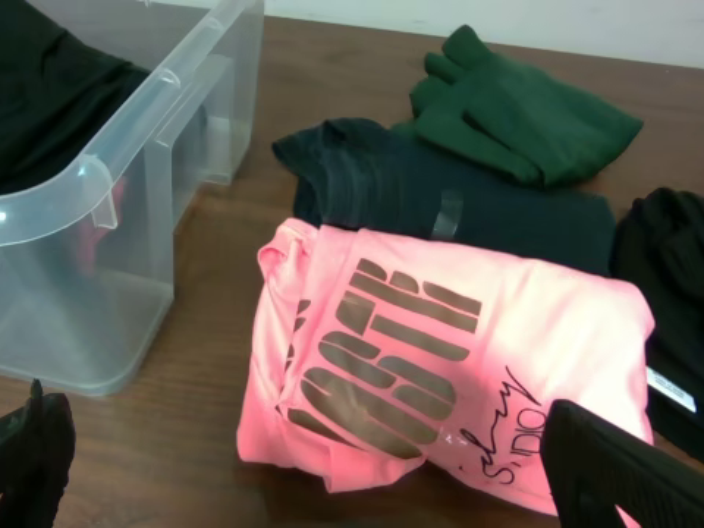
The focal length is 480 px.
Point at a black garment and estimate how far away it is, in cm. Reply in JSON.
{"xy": [380, 182], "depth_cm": 29.3}
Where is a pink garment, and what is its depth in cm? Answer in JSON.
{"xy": [426, 339], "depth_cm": 20.8}
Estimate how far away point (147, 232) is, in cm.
20.5
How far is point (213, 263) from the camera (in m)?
0.29
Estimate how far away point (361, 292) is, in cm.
22.3
